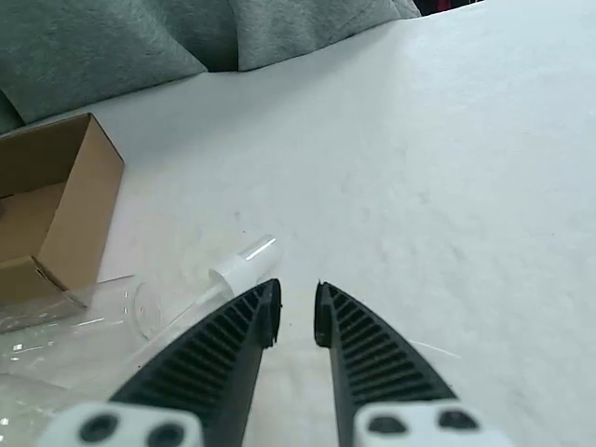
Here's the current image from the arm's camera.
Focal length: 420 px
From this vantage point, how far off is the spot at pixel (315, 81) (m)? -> 0.397
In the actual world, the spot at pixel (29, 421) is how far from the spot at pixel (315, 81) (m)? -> 0.334
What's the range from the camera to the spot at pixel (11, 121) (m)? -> 0.420
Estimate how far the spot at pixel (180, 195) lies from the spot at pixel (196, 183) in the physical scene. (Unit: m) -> 0.015
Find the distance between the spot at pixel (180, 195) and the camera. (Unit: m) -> 0.323
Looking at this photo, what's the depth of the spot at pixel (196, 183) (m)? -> 0.328
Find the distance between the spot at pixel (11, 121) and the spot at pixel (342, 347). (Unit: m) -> 0.458
